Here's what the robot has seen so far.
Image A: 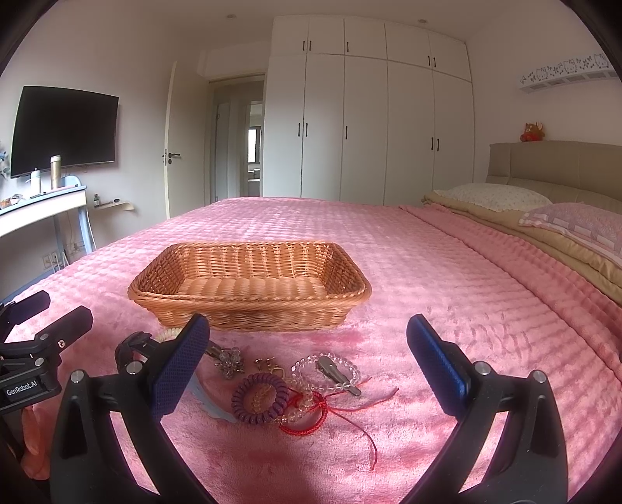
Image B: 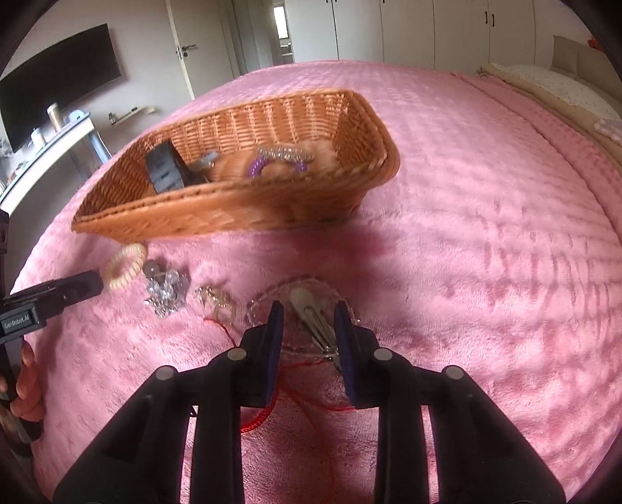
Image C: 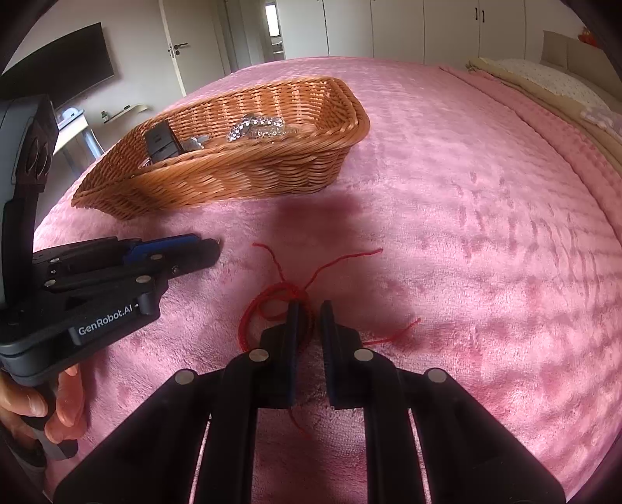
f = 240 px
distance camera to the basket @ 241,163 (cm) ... 13.5
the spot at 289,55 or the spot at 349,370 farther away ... spot at 289,55
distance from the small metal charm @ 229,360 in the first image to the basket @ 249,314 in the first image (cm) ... 5.8
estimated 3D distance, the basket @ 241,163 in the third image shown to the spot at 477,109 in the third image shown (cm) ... 51.0
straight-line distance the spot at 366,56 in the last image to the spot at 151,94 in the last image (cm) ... 179.7
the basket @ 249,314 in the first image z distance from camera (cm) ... 25.0
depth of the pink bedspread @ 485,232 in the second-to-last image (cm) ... 15.5
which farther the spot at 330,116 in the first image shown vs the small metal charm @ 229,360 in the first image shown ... spot at 330,116 in the first image shown
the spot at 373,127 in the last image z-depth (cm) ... 26.1
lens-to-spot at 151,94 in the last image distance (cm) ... 135.3
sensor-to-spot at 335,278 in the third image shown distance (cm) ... 13.5
